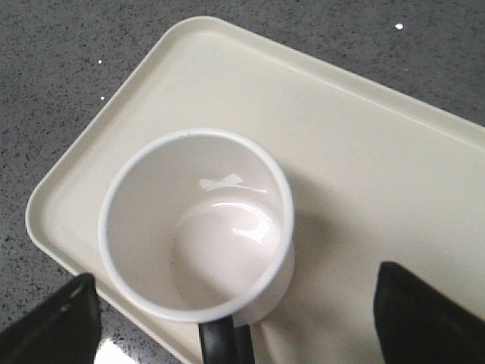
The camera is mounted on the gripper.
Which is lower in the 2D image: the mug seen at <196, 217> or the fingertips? The fingertips
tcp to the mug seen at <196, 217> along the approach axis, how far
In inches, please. Around 6.6 in
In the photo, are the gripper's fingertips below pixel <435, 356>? No
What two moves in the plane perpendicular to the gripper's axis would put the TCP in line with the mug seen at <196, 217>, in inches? 1.0 in to the left and 2.2 in down
